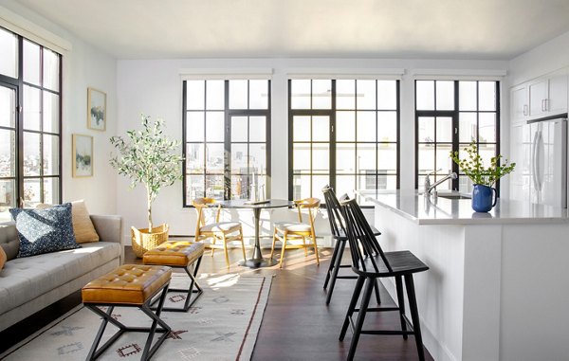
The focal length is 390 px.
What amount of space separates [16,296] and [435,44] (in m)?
5.47

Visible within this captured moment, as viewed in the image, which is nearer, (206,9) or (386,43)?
(206,9)

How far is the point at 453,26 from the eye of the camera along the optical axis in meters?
4.72

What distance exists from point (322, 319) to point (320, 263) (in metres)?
1.81

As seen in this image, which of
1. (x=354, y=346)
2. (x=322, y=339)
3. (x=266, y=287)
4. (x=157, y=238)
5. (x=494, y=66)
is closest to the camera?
(x=354, y=346)

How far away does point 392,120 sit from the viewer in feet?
20.6

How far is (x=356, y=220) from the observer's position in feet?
7.79

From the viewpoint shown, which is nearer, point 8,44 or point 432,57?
point 8,44

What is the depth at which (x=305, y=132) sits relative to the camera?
6254 millimetres

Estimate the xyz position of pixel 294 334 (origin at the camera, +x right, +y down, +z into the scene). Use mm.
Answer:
(73, 1129, 2857)

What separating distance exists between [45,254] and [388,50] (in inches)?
197

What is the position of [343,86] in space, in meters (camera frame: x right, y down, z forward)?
(0.95, -1.50, 6.25)

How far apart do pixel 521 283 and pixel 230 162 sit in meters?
4.72

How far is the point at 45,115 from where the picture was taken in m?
4.70

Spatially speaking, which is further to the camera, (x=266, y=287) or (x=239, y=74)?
(x=239, y=74)

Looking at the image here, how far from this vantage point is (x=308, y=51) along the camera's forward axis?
5.77 metres

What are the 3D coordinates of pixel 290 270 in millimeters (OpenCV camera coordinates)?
(73, 1066, 4629)

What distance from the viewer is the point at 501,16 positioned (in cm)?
445

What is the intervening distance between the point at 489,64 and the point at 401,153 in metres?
1.96

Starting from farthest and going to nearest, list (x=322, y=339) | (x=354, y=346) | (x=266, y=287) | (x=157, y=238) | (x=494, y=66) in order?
(x=494, y=66) → (x=157, y=238) → (x=266, y=287) → (x=322, y=339) → (x=354, y=346)

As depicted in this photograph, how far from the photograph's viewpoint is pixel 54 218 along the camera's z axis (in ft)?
12.0

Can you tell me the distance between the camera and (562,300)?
84.4 inches

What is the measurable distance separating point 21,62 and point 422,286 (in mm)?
4572
